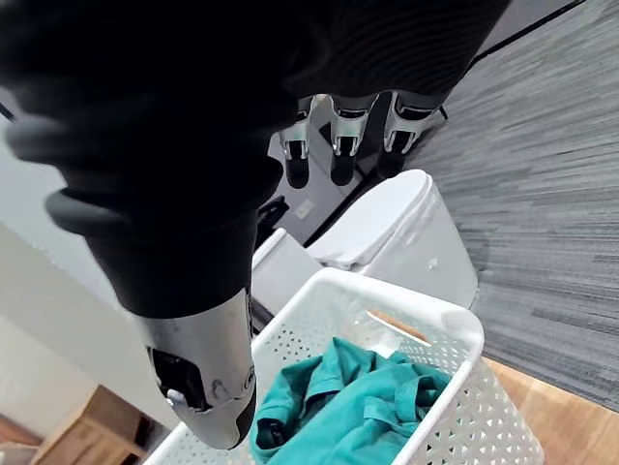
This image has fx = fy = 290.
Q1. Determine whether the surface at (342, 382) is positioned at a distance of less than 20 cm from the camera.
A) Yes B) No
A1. B

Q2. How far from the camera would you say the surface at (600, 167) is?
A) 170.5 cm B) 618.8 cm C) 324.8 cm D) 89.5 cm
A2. D

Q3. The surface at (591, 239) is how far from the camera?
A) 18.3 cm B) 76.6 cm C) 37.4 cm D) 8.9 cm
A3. B

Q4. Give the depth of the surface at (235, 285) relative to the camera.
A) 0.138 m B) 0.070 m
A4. B

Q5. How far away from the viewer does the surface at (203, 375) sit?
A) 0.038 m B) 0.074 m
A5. B

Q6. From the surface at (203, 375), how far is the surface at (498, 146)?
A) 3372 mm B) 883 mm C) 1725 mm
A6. C

